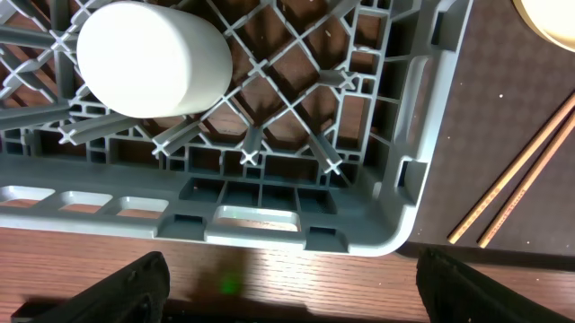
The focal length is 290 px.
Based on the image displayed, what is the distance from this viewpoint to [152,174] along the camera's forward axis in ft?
0.820

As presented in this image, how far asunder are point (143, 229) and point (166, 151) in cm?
5.1

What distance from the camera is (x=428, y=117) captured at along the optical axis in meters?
0.173

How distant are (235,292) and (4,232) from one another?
0.237m

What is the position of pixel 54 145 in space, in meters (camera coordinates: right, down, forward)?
(-0.209, -0.015, 0.257)

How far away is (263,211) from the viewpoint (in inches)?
8.74

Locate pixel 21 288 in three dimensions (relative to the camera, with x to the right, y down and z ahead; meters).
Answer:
(-0.284, 0.134, 0.306)

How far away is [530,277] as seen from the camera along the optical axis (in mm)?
336

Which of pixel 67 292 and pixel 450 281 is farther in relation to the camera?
pixel 67 292

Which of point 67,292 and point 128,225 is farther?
point 67,292

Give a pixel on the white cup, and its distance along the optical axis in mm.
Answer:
(153, 58), 144 mm

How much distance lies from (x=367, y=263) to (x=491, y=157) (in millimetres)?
167

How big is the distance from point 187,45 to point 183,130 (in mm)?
76

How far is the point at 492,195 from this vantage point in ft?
0.975

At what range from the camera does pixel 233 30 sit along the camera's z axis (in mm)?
219

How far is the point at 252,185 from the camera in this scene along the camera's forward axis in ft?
0.870

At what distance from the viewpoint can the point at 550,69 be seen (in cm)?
26.6
